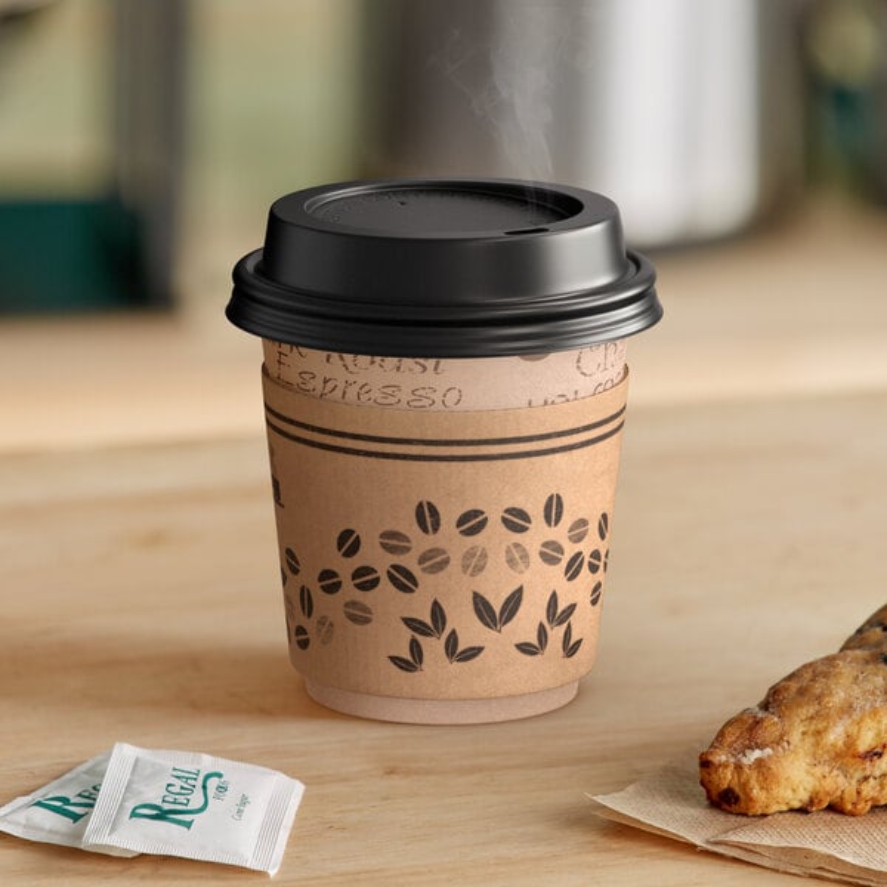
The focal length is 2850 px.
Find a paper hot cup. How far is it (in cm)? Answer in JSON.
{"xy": [442, 444], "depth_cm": 60.0}
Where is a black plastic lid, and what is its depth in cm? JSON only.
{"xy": [442, 271], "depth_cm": 58.6}
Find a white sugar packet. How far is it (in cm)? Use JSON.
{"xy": [194, 807], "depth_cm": 57.7}
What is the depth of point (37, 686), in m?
0.650
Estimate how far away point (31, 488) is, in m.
0.792
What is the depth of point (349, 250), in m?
0.590
